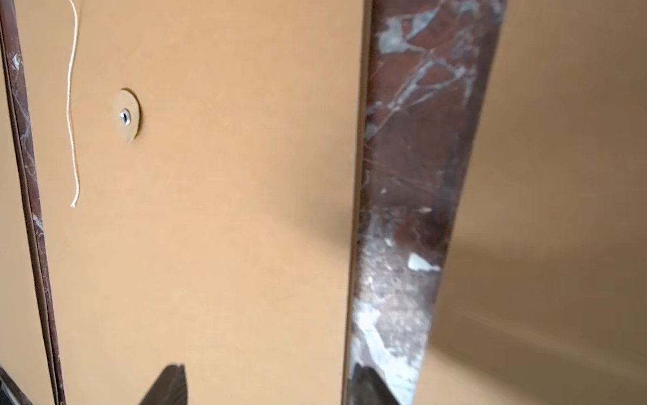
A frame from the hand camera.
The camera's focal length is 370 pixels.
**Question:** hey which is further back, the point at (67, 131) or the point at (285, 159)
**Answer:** the point at (67, 131)

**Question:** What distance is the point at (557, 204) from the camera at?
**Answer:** ~9.3 cm

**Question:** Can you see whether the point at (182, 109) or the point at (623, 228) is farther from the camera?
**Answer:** the point at (182, 109)

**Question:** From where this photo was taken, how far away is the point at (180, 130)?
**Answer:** ~15.2 cm

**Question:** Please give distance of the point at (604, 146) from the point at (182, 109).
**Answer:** ~13.5 cm

